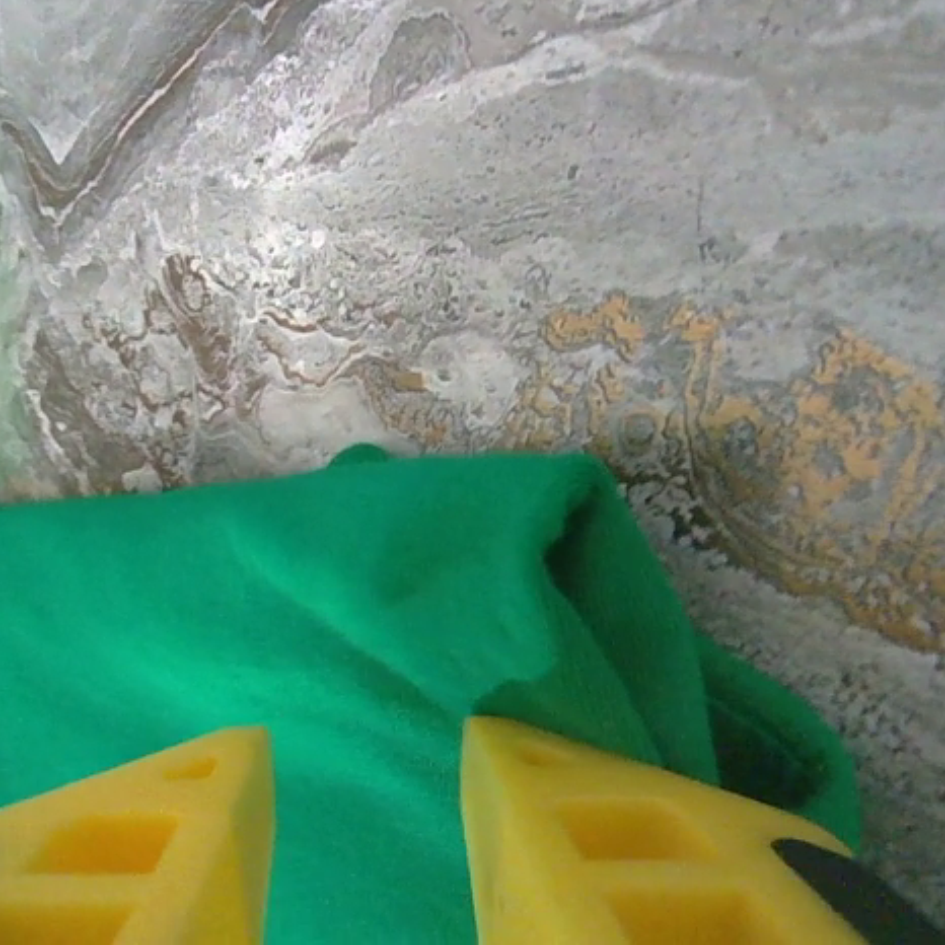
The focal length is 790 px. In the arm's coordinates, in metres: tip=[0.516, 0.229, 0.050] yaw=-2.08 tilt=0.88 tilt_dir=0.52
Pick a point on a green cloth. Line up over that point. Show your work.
Green cloth: at (359, 605)
Where the gripper would land: (450, 725)
Gap right in the picture ≈ -0.012 m
Gap up in the picture ≈ 0.015 m
Picture right, in the arm's axes = (cos(yaw), sin(yaw)) = (cos(-2.08), sin(-2.08)) = (-0.487, -0.873)
Picture up, in the arm's axes = (-sin(yaw), cos(yaw)) = (0.873, -0.487)
Move = gap right * picture right + gap up * picture up = -0.012 * (-0.487, -0.873) + 0.015 * (0.873, -0.487) = (0.019, 0.003) m
Goal = tip + move = (0.516, 0.229) + (0.019, 0.003) = (0.535, 0.232) m
Length of the move = sqrt(0.019^2 + 0.003^2) = 0.019 m
Lined up before the move (within 0.02 m)? 0.019 < 0.02, so yes
